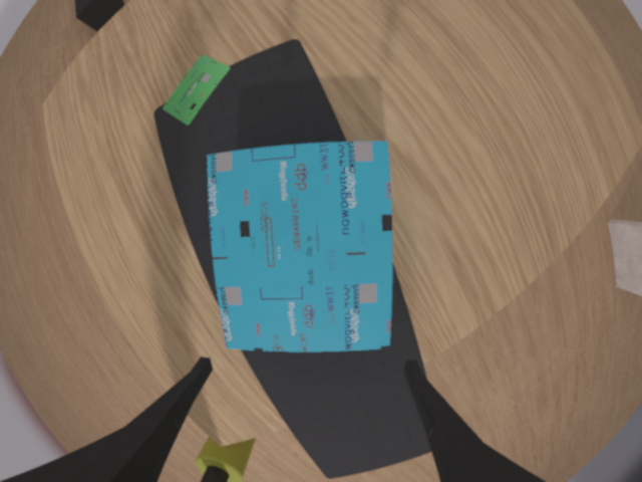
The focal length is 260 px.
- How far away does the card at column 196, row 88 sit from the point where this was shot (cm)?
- 25.4 centimeters
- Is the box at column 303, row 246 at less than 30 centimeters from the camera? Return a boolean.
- true
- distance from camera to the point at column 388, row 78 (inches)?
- 9.7 inches
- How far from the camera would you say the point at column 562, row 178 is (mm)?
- 247 millimeters
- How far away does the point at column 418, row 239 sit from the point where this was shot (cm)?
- 26.7 centimeters
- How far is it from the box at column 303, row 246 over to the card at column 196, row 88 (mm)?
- 238 millimeters
